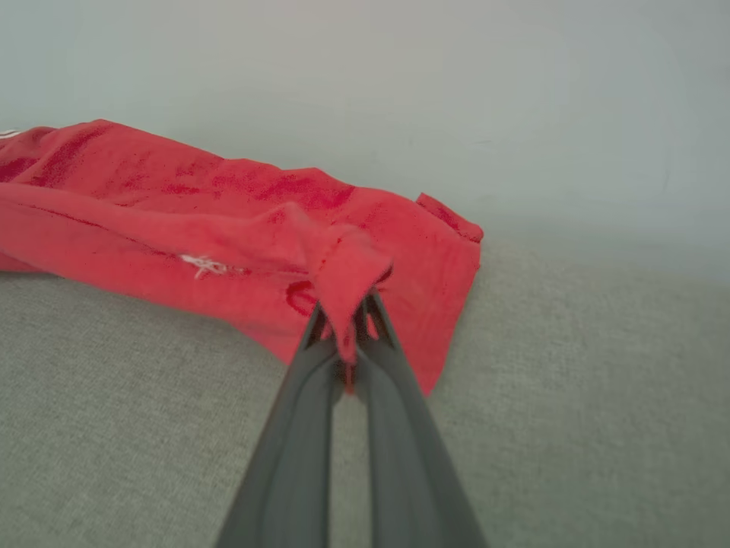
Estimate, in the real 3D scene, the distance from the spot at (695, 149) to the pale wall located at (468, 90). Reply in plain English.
approx 20.1 centimetres

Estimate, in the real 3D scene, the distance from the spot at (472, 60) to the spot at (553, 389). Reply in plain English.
approx 26.4 centimetres

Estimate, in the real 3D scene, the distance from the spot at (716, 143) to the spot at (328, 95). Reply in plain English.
approx 34.2 centimetres

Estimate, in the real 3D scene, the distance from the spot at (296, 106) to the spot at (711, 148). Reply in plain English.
approx 37.5 centimetres

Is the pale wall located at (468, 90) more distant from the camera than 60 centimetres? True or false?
false

